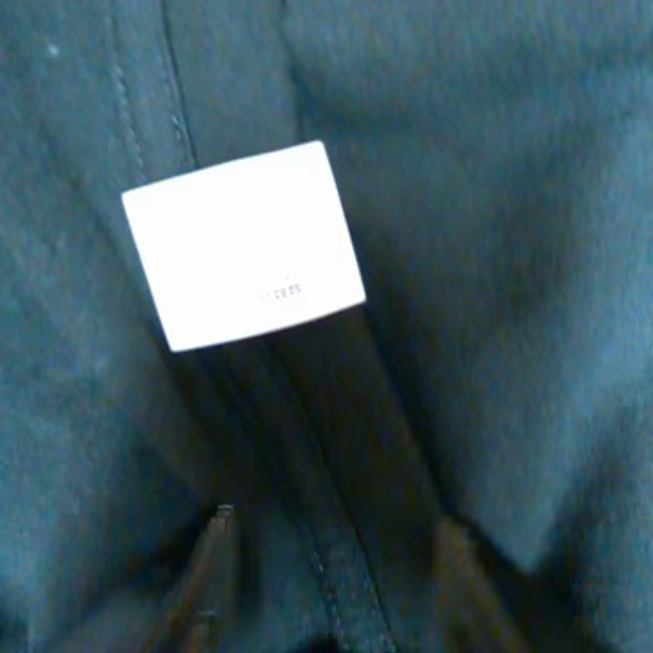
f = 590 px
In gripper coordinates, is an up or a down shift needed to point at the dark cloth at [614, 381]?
To aim directly at the dark cloth at [614, 381], the end effector must shift, in its own frame, up.
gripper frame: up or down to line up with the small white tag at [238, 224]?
In the gripper frame, pointing straight at the small white tag at [238, 224] requires the gripper to move up.
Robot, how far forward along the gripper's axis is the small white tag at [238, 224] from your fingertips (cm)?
Counting only the direction the gripper points, the small white tag at [238, 224] is ahead of the jaw tips by 2.4 centimeters.
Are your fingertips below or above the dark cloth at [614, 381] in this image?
In the image, the fingertips are below the dark cloth at [614, 381].
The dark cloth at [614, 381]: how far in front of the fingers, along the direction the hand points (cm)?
The approach-axis offset between the TCP and the dark cloth at [614, 381] is 1.2 centimeters.
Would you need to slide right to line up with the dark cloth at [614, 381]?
yes
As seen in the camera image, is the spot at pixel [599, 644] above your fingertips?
No.
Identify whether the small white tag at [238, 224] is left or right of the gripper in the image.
The small white tag at [238, 224] lies to the gripper's left.
